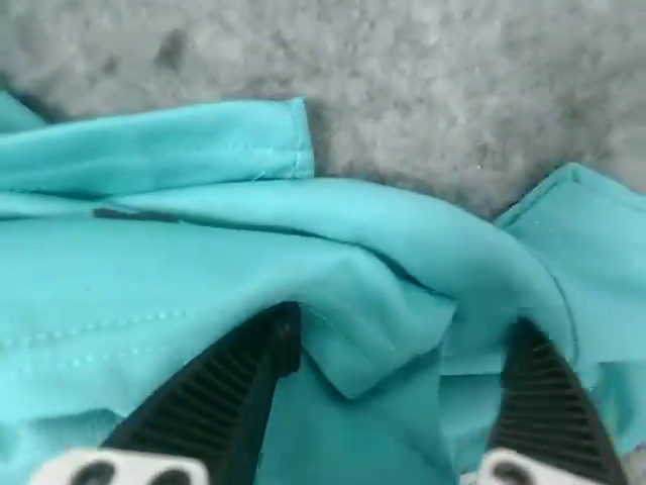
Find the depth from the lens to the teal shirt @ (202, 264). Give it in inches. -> It's about 4.4 inches away.
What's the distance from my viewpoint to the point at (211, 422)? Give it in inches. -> It's roughly 3.4 inches from the lens.
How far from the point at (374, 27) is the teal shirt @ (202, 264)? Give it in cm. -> About 7.8 centimeters, straight-line.
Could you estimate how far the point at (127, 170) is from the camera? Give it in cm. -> Somewhere near 11.4 centimeters.
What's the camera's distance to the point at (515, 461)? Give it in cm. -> It's roughly 7.3 centimeters from the lens.
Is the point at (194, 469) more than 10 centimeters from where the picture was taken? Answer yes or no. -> no
